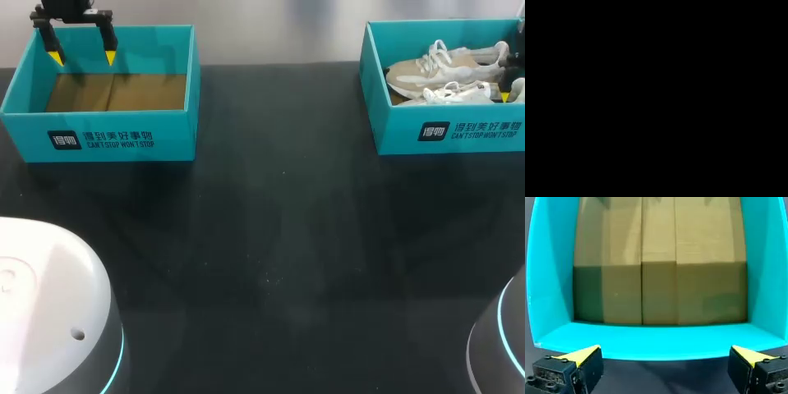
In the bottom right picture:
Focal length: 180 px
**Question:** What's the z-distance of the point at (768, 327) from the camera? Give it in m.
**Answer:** approx. 0.245 m

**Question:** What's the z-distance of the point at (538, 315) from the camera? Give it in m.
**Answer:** approx. 0.226 m

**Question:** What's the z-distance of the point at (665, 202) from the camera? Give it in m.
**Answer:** approx. 0.316 m

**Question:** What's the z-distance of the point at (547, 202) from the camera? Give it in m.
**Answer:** approx. 0.222 m

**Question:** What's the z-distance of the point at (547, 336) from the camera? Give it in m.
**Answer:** approx. 0.236 m

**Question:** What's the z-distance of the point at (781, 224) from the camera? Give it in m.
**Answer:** approx. 0.191 m

